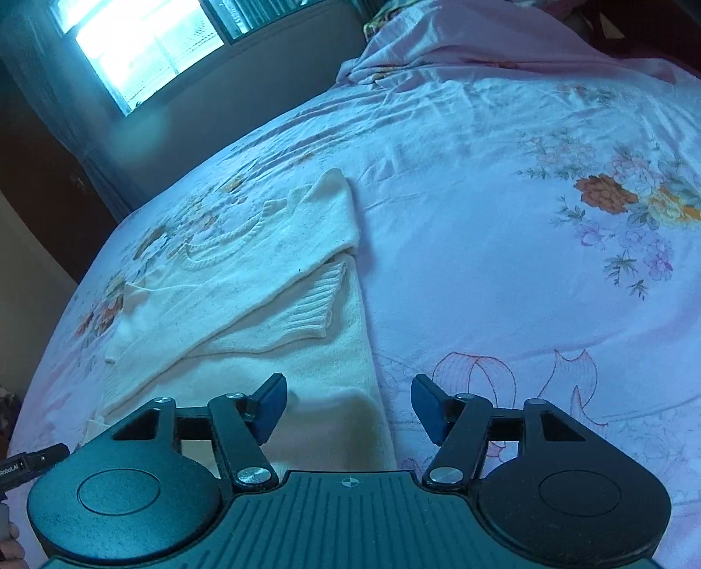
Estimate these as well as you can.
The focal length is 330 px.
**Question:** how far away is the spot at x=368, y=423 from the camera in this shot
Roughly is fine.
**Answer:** Approximately 182 millimetres.

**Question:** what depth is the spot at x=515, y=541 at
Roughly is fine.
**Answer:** I'd estimate 36 millimetres.

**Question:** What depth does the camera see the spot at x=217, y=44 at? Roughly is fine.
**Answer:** Estimated at 1423 millimetres.

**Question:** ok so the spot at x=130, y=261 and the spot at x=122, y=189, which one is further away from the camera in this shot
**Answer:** The spot at x=122, y=189 is the farther one.

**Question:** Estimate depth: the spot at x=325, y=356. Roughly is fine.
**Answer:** The camera is 233 millimetres from the spot at x=325, y=356.

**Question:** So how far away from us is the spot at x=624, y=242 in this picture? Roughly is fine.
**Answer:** I'd say 179 millimetres.

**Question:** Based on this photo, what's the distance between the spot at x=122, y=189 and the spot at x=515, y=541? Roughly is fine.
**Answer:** They're about 2323 millimetres apart.

